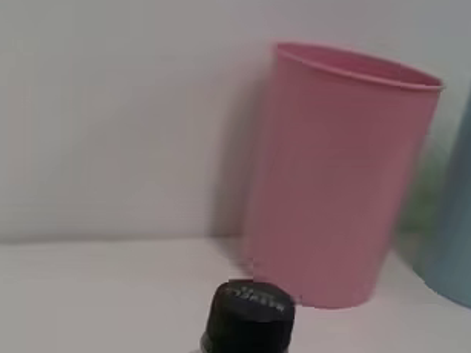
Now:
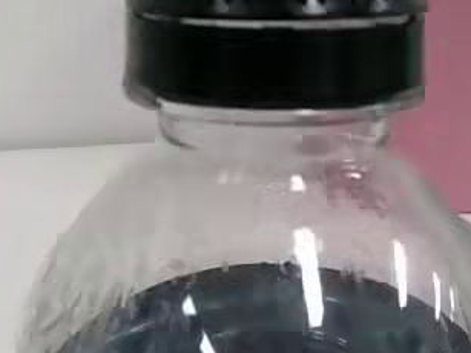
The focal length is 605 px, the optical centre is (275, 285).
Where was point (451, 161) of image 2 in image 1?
[317, 274]
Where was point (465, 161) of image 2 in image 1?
[326, 275]
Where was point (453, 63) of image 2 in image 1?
[317, 212]
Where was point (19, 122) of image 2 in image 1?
out of view
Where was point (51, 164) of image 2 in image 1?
[19, 261]
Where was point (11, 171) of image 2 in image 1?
out of view
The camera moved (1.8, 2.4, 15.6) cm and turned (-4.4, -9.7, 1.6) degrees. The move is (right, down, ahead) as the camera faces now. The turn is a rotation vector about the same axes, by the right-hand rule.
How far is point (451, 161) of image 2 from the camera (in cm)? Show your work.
In image 1: (317, 274)
Lens distortion: small
With the camera's turn undone = (317, 274) rotated by (4.4, 9.7, -1.6) degrees = (422, 224)
Shift in y = 224 - 161 = 63 px
Pixels from centre = 224 - 285 = -61 px
Depth = (focal length * move down - pixels from centre * move ahead) / shift = (605 * 2.4 - (-61) * 15.6) / 63 = (1452 - (-951.6)) / 63 = 2403.6 / 63 = 38.2 cm
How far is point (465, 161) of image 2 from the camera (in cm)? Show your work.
In image 1: (326, 275)
Lens distortion: small
With the camera's turn undone = (326, 275) rotated by (4.4, 9.7, -1.6) degrees = (431, 224)
Shift in y = 224 - 161 = 63 px
Pixels from centre = 224 - 285 = -61 px
Depth = (focal length * move down - pixels from centre * move ahead) / shift = (605 * 2.4 - (-61) * 15.6) / 63 = (1452 - (-951.6)) / 63 = 2403.6 / 63 = 38.2 cm
